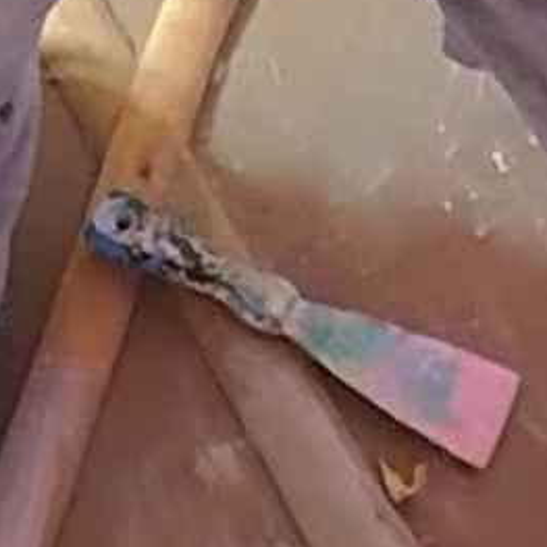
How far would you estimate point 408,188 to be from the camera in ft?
2.03

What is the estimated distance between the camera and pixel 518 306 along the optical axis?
0.60 m

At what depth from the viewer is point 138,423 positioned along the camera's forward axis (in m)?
0.57

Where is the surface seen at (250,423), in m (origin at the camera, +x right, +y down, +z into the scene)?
(-0.010, 0.066, 0.565)

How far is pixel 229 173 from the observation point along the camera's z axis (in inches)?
24.28

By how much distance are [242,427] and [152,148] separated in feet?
0.47

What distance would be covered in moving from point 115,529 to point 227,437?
0.204 feet

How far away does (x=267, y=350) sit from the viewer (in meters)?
0.57

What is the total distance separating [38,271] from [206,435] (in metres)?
0.12

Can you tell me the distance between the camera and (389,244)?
1.991 ft

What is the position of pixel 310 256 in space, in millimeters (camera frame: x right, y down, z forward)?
(18, -8, 601)

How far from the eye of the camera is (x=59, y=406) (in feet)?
1.83

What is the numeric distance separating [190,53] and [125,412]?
0.623 feet

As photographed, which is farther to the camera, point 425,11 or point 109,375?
point 425,11

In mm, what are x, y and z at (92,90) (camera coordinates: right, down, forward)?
(-90, -91, 630)

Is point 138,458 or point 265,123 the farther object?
point 265,123

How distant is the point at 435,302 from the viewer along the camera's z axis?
0.59 m

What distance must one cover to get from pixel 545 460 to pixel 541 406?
24 mm

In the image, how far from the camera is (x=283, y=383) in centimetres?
56.8

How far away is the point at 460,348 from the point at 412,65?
0.15 meters
